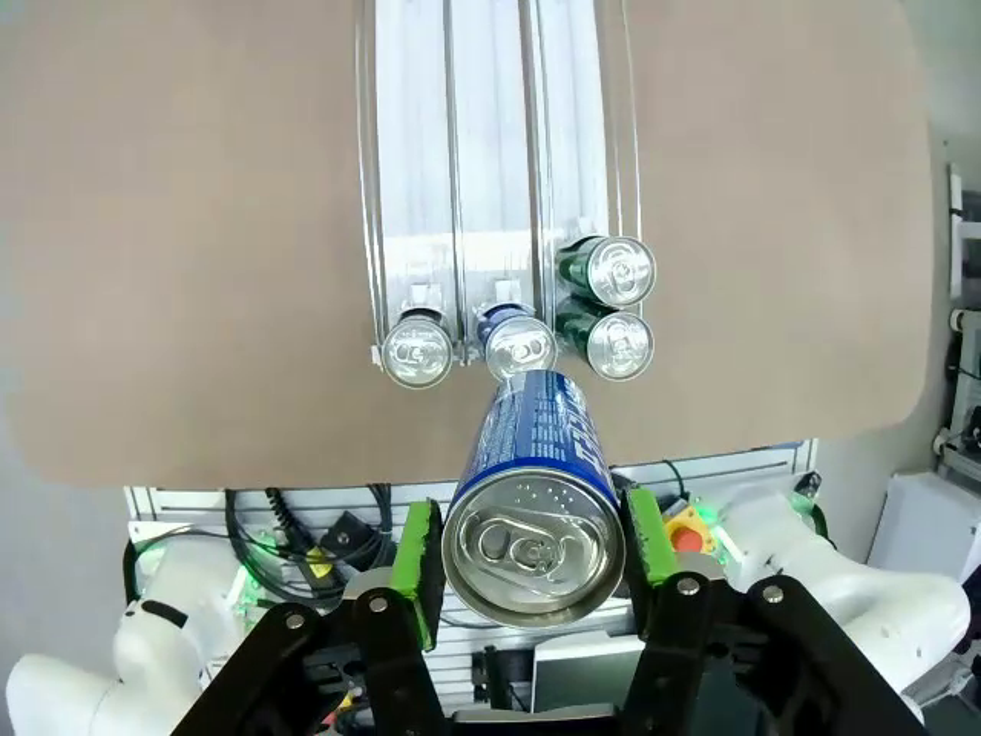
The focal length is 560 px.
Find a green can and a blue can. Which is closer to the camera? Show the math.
Green can: pixel (615, 341), depth: about 39.4 cm
Blue can: pixel (532, 535), depth: about 13.4 cm
Depths: 13.4 < 39.4
Closer: blue can
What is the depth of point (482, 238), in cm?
50.2
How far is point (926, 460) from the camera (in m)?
1.704
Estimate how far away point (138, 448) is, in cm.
52.4
